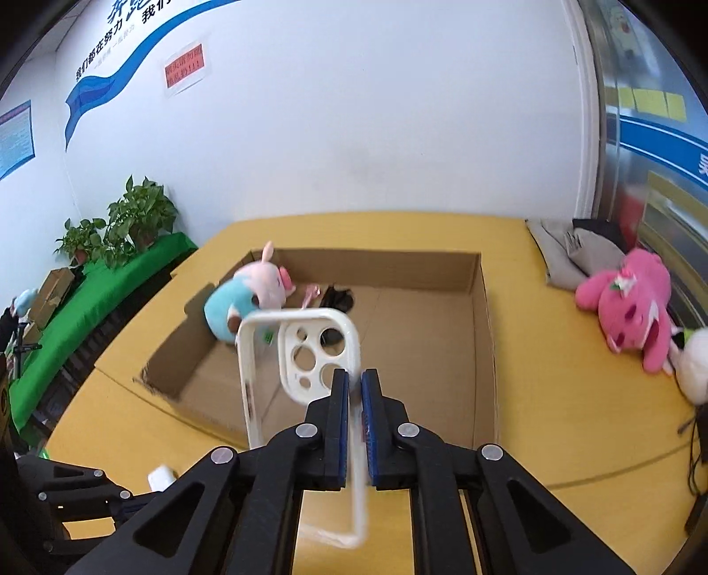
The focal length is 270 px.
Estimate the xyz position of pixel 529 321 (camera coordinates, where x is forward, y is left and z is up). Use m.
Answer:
(0.387, -0.301, -0.032)

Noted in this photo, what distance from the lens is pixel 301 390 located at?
14.5cm

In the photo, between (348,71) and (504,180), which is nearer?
(348,71)

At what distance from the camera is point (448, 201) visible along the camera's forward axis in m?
0.781

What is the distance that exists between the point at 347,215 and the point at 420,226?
25.7cm

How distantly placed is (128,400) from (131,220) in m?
0.891

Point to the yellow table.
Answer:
(575, 398)

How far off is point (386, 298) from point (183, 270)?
643 mm

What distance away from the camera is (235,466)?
0.063 m

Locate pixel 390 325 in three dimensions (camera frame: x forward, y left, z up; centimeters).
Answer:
(42.2, -6.2, -3.6)

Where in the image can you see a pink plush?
[633,305]

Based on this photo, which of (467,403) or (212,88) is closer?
(467,403)

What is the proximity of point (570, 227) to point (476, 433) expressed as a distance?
68.4 centimetres

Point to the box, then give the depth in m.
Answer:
[487,336], 0.293 m

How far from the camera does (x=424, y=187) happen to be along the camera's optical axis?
0.776m

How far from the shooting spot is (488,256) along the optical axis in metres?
0.562

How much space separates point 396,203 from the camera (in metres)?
0.835

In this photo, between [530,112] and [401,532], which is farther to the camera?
[530,112]

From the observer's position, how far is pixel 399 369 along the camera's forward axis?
0.354 m

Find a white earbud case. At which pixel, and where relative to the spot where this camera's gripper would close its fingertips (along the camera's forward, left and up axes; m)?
[160,479], offset (0.095, 0.239, -0.185)

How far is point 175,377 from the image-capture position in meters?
0.355
